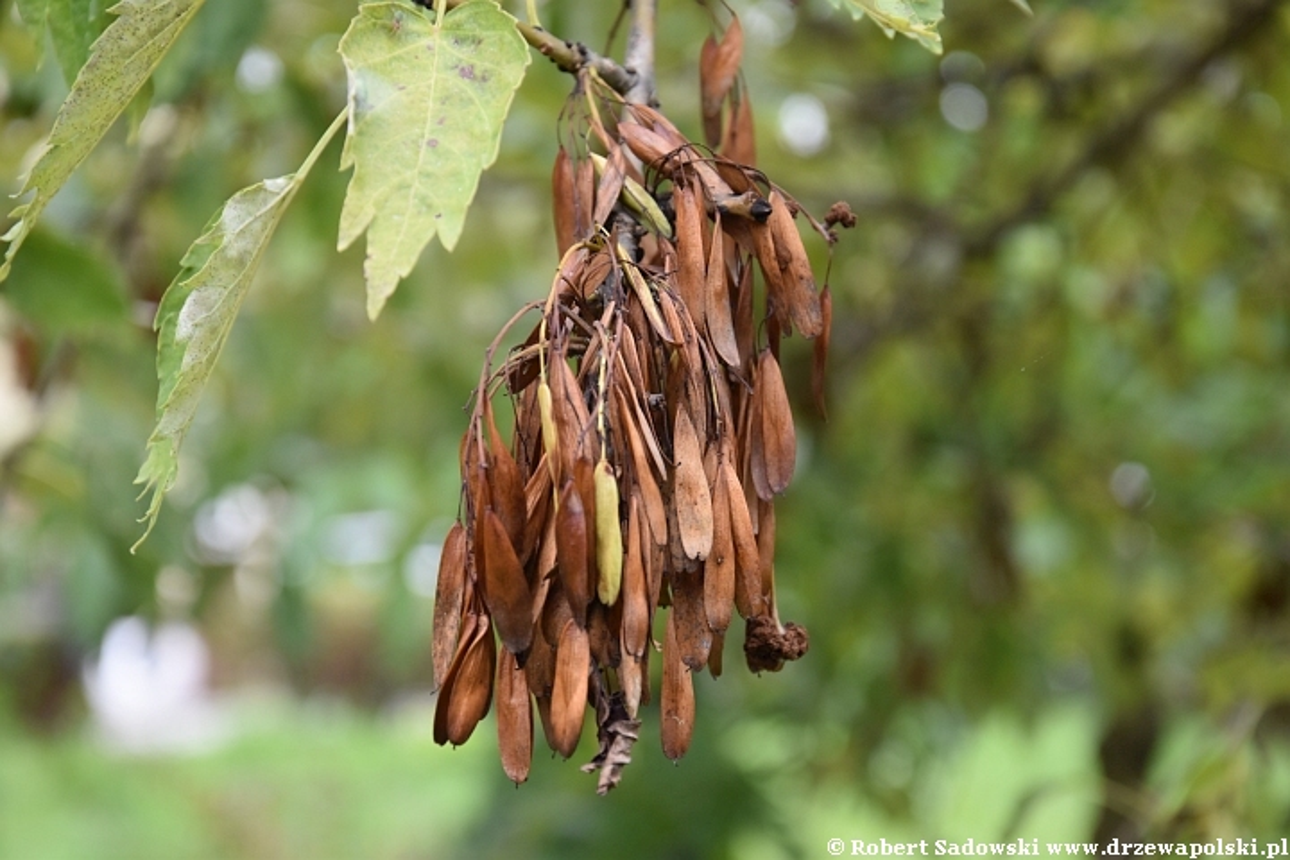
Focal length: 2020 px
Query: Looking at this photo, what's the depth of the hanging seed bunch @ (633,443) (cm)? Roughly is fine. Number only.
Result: 42
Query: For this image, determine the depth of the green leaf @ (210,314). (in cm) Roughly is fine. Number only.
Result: 43
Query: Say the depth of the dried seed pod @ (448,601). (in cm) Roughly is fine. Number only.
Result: 43
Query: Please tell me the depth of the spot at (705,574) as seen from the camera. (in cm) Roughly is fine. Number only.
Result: 42
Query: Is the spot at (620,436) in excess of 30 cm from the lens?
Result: yep
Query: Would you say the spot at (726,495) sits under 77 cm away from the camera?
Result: yep
